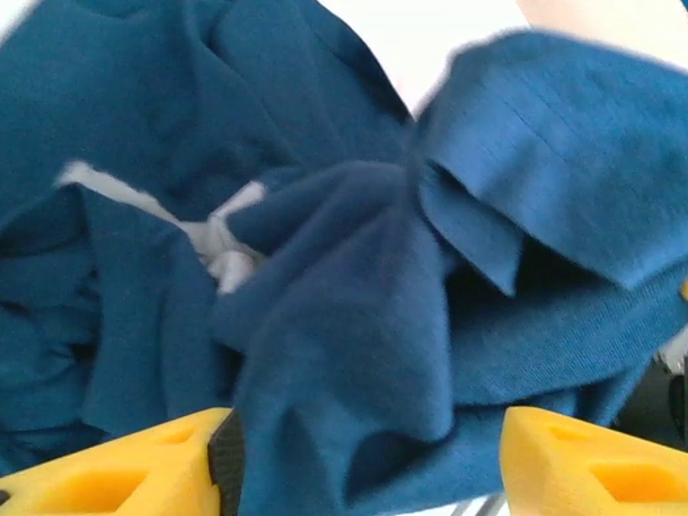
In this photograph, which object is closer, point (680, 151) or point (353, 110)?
point (680, 151)

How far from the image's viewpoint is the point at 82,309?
0.249 m

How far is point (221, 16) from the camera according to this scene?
1.141 feet

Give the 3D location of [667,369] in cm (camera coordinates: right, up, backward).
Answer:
(27.6, -9.5, -42.9)

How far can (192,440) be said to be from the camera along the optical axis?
7.9 centimetres

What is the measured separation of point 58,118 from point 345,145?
7.43 inches

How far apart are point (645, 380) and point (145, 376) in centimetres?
40.1

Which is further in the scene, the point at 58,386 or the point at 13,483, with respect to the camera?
the point at 58,386

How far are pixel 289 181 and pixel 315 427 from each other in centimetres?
21.6

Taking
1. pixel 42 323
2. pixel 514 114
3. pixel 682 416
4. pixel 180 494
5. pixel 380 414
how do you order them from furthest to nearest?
pixel 682 416 → pixel 42 323 → pixel 380 414 → pixel 514 114 → pixel 180 494

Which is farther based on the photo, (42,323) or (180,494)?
(42,323)

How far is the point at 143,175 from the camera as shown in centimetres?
28.1

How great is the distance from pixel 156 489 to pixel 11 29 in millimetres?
316

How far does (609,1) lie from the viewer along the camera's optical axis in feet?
1.956

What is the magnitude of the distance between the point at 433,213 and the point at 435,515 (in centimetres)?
30.3

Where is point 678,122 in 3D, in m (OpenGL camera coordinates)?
(0.070, 0.028, -0.105)

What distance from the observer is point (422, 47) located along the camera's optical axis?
0.489 m

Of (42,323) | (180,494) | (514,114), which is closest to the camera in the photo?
(180,494)

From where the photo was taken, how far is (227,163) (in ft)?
1.018

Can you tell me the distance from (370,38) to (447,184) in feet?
1.295

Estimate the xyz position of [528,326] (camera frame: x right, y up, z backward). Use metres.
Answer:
(0.046, -0.017, -0.127)

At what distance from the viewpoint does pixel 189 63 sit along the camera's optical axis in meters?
0.319

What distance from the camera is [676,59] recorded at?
575 mm
